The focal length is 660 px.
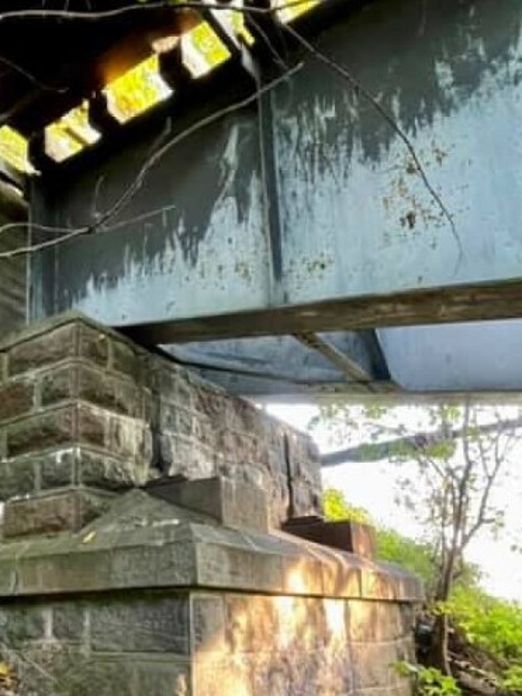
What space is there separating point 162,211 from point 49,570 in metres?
1.69

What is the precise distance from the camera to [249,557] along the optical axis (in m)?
2.46

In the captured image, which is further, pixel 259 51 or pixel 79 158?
pixel 79 158

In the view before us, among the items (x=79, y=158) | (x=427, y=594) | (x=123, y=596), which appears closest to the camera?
(x=123, y=596)

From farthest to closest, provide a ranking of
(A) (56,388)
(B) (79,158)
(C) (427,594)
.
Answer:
(C) (427,594) > (B) (79,158) > (A) (56,388)

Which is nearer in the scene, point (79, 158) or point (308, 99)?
point (308, 99)

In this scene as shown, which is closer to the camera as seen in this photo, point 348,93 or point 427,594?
point 348,93

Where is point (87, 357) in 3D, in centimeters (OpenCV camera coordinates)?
(-78, 5, 284)

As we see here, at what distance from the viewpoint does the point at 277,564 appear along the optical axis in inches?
105

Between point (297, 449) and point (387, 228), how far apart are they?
7.41ft

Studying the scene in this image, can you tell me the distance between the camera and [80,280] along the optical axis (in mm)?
3309

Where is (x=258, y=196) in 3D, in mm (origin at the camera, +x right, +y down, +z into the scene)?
(-49, -594, 2890)

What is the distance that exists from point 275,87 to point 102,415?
1.53 m

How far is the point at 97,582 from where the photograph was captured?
225 cm

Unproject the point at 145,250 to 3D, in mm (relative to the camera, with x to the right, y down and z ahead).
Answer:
(-561, -428, 3107)

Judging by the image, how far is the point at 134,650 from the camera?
2153 mm

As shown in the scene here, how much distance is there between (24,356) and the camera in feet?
9.55

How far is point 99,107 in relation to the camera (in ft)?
11.1

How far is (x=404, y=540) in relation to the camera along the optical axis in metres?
6.84

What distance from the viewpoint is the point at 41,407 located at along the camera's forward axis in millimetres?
2779

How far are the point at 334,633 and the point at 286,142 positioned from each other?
2254 millimetres

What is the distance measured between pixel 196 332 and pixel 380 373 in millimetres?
1427

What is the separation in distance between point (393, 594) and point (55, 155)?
10.5ft
